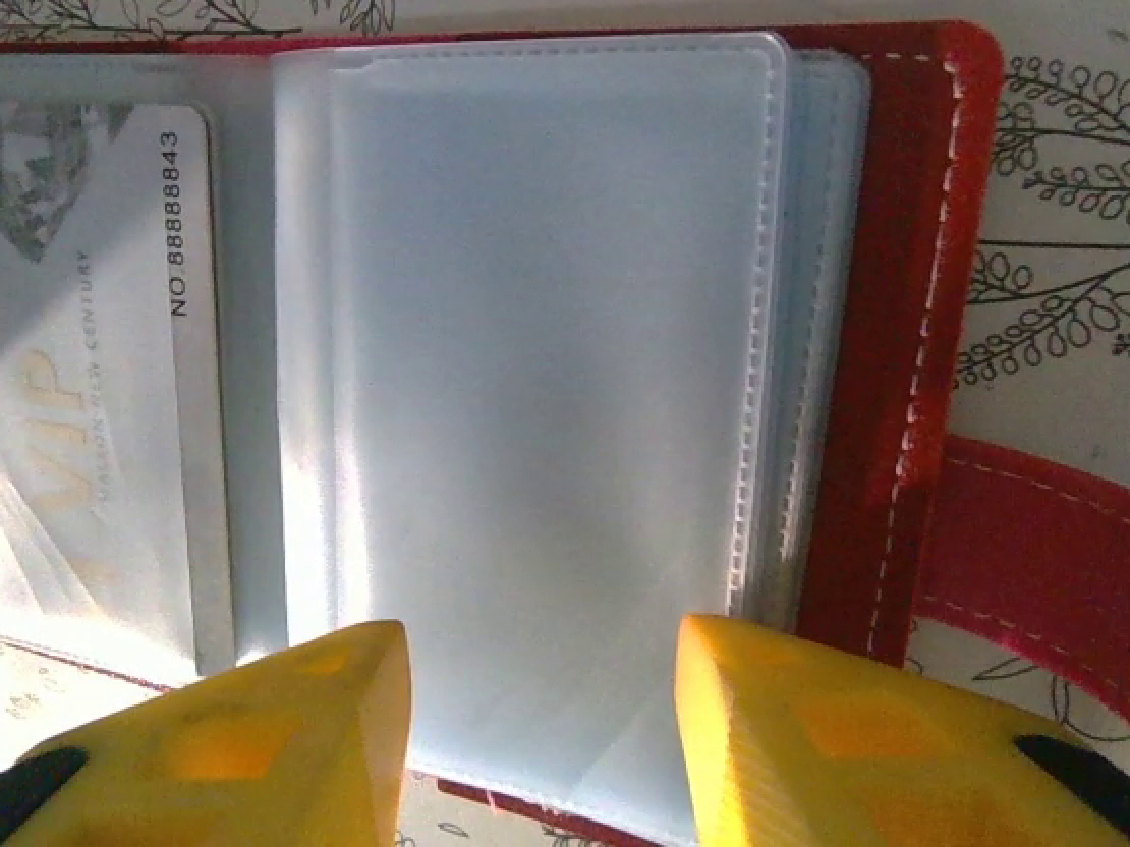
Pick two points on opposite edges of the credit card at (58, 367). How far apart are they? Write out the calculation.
Physical size ≈ 9.0 cm
Edge pixels: (43, 102), (75, 661)
Size in pixels = √((75 - 43)² + (661 - 102)²) = 560 px
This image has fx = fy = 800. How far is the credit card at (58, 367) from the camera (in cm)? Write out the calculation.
Depth = focal length × physical size / size in pixels = 800 × 9.0 / 560 = 12.9 cm
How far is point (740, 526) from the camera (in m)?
0.086
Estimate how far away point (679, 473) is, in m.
0.087
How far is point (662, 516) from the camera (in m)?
0.088
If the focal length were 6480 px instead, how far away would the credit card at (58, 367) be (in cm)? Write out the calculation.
Depth = focal length × physical size / size in pixels = 6480 × 9.0 / 560 = 104.1 cm
